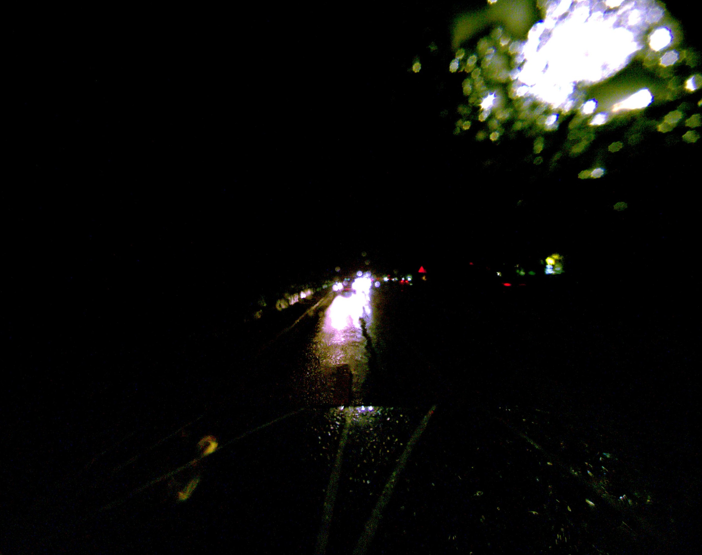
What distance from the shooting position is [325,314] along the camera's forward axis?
1148 centimetres

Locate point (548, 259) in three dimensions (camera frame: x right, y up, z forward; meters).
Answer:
(54.64, 5.87, 68.73)

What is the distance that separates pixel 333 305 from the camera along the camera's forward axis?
15.2 meters

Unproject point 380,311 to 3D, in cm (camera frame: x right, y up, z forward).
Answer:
(132, -148, 1160)

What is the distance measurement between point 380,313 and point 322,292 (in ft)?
40.5

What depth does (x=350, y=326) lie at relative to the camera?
28.1 ft

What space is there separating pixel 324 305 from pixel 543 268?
2772 inches

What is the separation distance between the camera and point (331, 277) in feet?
133

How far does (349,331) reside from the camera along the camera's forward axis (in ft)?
25.3

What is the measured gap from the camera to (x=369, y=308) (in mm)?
13022

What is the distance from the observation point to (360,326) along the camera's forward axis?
27.4 feet

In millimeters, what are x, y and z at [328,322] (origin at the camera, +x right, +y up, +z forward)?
(-921, -1609, 9523)

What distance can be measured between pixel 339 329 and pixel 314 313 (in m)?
3.91

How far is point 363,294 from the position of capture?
22800mm

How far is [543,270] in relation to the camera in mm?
63081
